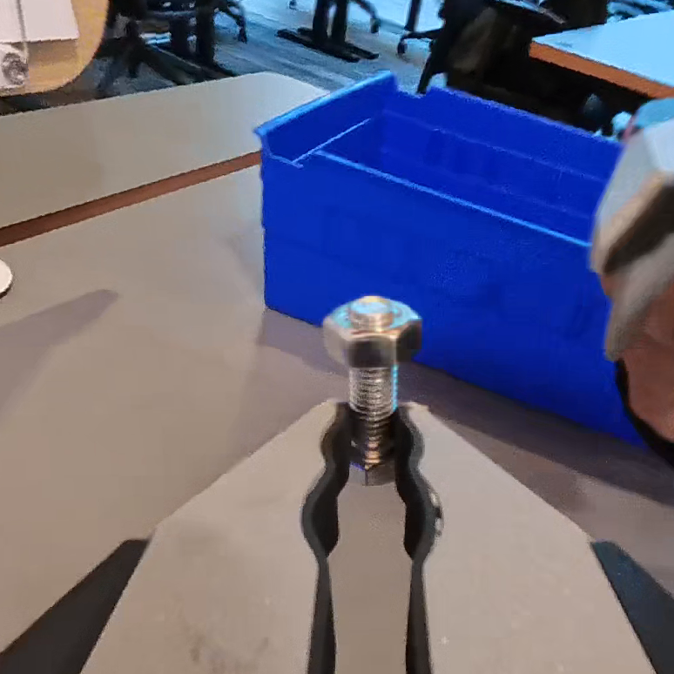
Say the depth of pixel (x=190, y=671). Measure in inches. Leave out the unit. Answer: 2.8
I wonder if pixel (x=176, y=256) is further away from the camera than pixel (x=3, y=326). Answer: Yes
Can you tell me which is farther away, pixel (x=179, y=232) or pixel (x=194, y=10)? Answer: pixel (x=194, y=10)
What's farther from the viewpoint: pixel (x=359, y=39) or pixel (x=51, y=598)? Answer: pixel (x=359, y=39)
